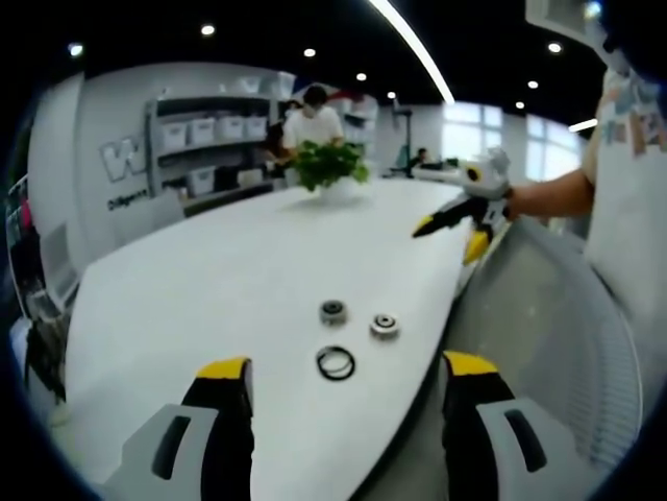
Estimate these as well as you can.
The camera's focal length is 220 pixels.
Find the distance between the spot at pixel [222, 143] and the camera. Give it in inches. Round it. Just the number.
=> 69
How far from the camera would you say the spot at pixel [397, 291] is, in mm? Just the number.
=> 390
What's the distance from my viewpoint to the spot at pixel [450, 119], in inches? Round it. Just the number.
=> 149
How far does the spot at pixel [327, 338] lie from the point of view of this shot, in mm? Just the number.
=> 296
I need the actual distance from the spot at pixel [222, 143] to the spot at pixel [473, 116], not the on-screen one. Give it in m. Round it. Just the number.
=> 4.80
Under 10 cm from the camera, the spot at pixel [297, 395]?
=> No
